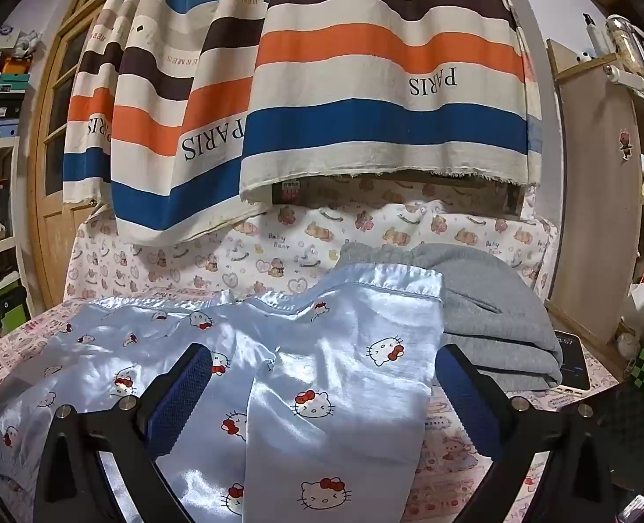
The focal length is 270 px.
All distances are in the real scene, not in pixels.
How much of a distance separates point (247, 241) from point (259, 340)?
23.0 cm

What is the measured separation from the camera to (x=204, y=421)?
0.564 feet

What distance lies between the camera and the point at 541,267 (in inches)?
16.18

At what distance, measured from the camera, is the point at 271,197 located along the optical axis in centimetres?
41.7

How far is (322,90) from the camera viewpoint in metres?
0.34

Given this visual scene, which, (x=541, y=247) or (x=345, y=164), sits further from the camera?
(x=541, y=247)

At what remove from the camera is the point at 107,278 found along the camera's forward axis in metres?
0.53

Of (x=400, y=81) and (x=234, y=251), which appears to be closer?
(x=400, y=81)

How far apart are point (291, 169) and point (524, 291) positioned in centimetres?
35.0

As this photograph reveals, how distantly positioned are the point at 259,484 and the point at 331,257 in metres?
0.37

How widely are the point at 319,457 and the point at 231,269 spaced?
395mm

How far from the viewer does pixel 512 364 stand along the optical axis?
0.20m

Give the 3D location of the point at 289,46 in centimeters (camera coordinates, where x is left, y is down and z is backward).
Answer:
(4.9, -32.2, -30.8)

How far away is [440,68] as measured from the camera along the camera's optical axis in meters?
0.33

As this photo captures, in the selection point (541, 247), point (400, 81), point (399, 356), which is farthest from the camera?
point (541, 247)

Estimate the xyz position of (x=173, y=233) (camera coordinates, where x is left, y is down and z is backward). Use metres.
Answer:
(0.252, -0.048, -0.408)

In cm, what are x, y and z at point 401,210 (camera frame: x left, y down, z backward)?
(-13.1, -8.4, -42.8)

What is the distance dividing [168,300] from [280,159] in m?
0.31

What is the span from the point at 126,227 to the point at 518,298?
608 mm

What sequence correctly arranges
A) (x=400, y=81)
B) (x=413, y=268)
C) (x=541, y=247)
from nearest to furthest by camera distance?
(x=413, y=268)
(x=400, y=81)
(x=541, y=247)

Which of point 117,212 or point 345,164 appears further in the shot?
point 117,212

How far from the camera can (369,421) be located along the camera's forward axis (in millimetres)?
174

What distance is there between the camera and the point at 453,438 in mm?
160
